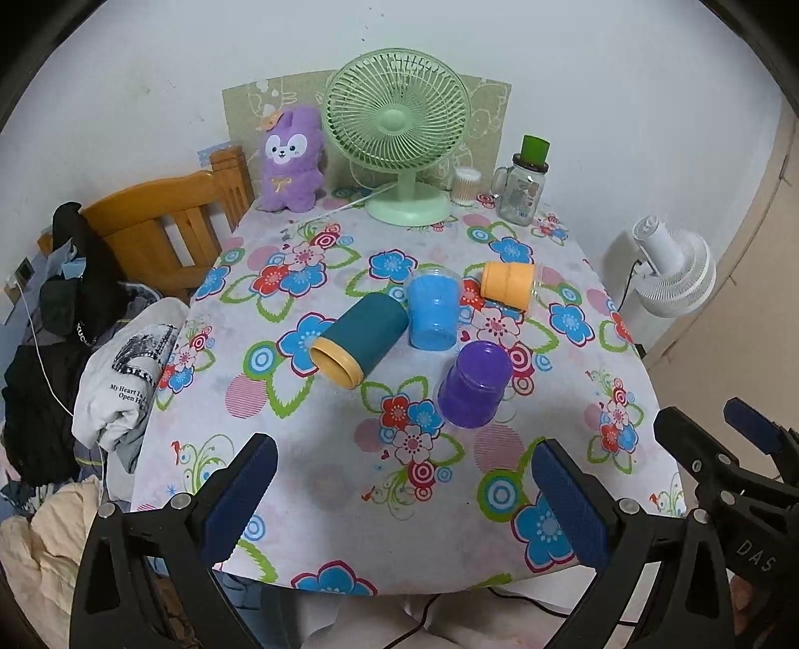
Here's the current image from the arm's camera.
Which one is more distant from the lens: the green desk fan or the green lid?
the green lid
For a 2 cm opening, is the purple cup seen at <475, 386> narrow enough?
nope
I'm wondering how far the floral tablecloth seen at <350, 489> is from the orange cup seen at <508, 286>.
31.2 cm
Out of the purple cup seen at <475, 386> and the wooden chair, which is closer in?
the purple cup
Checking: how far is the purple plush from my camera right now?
47.7 cm
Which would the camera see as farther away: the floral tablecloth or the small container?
the small container
